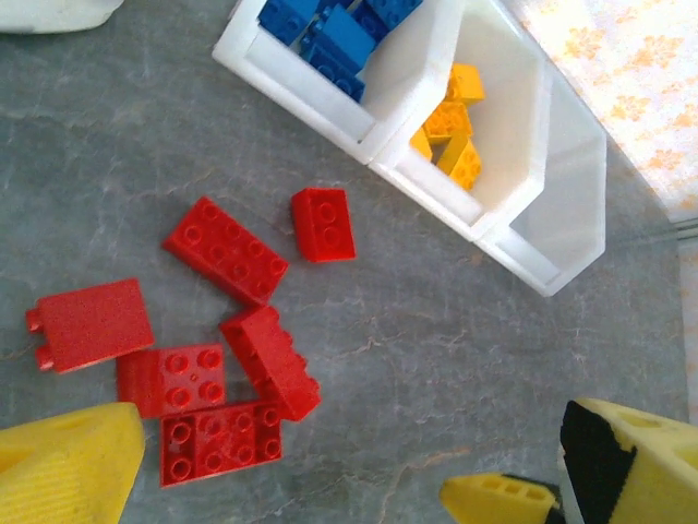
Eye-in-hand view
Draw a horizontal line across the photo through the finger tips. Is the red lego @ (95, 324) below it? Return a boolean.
False.
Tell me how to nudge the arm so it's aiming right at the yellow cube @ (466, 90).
0.102 m to the right and 0.045 m up should do it.
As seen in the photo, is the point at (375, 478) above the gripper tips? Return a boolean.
False.
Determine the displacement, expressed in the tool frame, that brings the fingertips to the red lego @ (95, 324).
The fingertips will meet the red lego @ (95, 324) after a gripper-frame move of 0.108 m to the left, 0.030 m down and 0.080 m forward.
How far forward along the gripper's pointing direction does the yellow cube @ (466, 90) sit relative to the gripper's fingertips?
0.340 m forward.
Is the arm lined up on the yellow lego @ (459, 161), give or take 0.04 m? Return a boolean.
False
